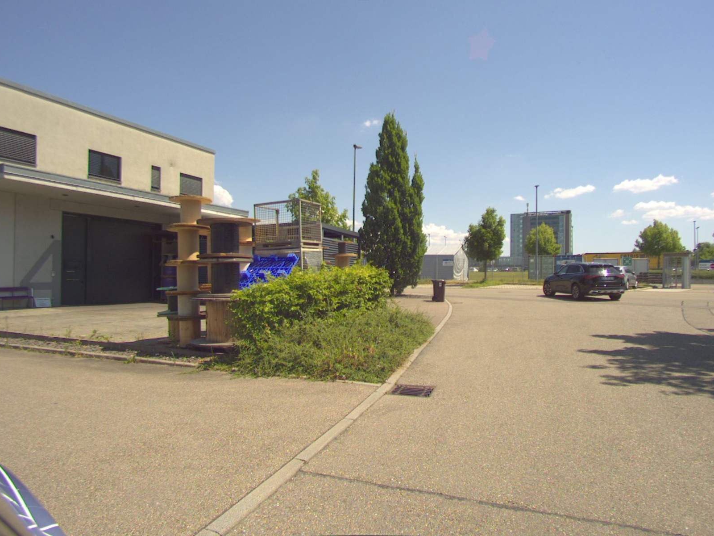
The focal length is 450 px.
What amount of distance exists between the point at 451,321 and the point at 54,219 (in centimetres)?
1824

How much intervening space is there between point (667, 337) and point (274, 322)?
746cm

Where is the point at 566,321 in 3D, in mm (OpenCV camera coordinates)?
(5343, 1317, 11217)

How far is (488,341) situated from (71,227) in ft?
67.1

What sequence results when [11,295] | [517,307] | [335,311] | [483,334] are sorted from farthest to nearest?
[11,295] → [517,307] → [483,334] → [335,311]

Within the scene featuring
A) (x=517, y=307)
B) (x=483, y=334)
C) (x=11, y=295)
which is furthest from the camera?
(x=11, y=295)

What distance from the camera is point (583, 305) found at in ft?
50.7

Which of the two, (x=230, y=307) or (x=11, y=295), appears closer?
(x=230, y=307)

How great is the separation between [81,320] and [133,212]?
35.4 feet

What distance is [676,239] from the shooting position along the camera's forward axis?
235 ft

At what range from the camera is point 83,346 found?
29.5 ft

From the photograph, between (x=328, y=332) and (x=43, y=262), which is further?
(x=43, y=262)

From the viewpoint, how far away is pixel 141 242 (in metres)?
24.1

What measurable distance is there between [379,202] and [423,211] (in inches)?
97.7

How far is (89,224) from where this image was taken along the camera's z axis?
21.7m

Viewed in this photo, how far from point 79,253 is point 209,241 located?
613 inches

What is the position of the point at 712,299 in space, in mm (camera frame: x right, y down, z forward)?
(13668, 1198, 16824)

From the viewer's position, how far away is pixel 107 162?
2231 centimetres

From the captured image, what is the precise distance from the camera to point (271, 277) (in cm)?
763

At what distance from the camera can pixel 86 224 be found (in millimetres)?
21582

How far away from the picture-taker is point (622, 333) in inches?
353

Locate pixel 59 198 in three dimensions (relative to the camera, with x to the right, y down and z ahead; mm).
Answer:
(-13192, -3002, 20028)

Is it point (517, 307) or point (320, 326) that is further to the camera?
point (517, 307)
